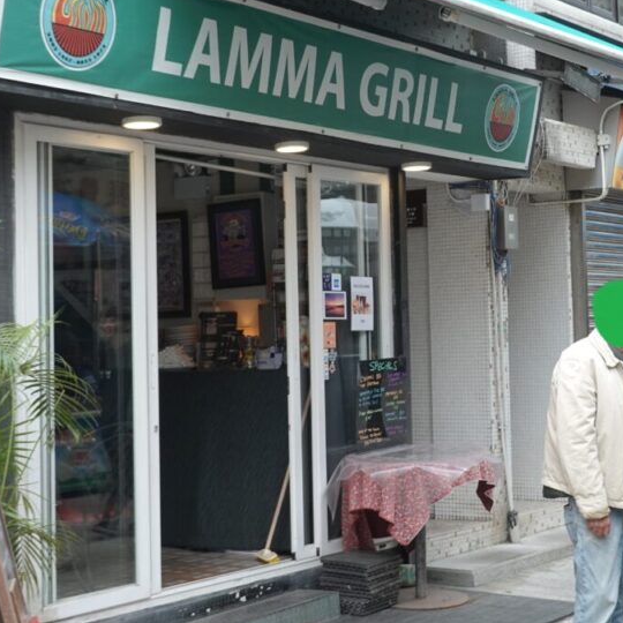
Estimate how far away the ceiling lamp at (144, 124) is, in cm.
626.1
